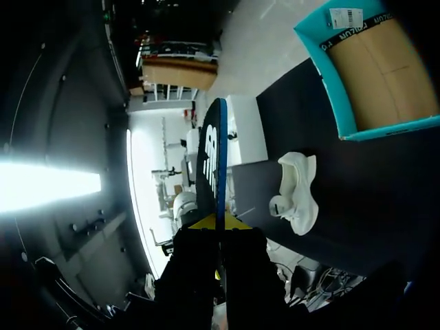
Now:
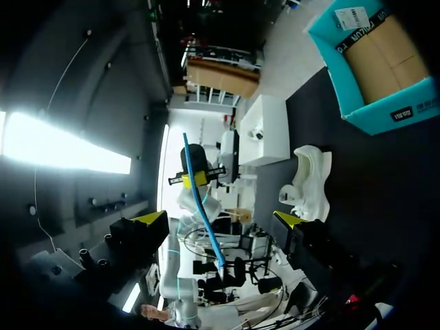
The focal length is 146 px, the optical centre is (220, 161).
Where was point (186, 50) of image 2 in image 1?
[140, 49]
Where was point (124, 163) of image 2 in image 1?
[94, 180]
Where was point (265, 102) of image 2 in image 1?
[235, 102]
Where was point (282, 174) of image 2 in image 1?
[263, 177]
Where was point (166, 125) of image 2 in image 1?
[128, 130]
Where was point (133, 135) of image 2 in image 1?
[97, 147]
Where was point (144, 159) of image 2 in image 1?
[111, 170]
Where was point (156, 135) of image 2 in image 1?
[118, 141]
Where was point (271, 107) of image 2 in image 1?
[242, 108]
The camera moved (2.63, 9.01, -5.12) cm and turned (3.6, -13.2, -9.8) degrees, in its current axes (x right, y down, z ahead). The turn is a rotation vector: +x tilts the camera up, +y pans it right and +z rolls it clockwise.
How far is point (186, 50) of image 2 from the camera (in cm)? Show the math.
Same point in image 1: (140, 49)
Lens distortion: too large to triangulate
Depth ≈ 247.7 cm
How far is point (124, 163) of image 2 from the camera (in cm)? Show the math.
Same point in image 1: (94, 180)
Lens distortion: too large to triangulate
Depth ≈ 209.0 cm
